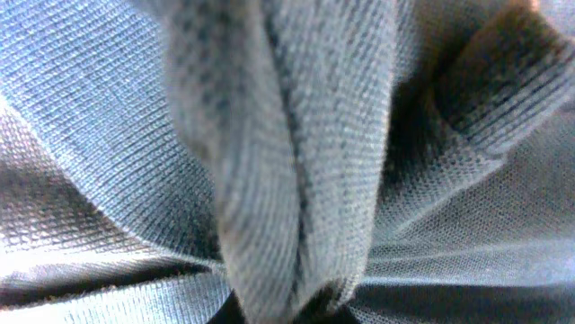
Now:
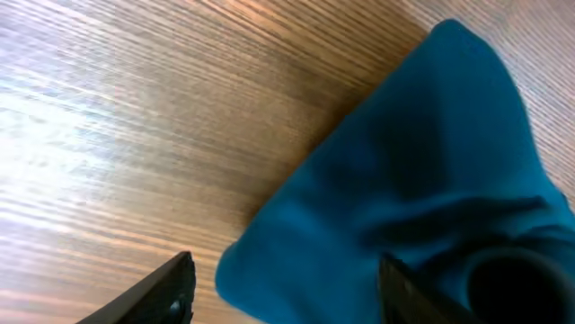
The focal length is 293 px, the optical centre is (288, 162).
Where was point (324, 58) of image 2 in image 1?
out of view
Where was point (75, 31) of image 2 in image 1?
out of view
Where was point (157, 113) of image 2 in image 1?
out of view
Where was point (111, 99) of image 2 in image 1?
out of view
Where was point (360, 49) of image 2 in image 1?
out of view
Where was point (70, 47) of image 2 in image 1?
out of view
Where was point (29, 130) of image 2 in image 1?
out of view
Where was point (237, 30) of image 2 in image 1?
out of view
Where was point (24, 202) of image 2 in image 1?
out of view
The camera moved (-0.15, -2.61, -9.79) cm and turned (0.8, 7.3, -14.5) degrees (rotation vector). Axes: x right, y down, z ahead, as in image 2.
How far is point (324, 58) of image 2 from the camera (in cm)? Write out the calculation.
In image 1: out of view, so can't triangulate
Depth ≈ 14.8 cm
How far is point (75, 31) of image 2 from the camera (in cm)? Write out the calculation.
In image 1: out of view, so can't triangulate
Depth ≈ 12.2 cm
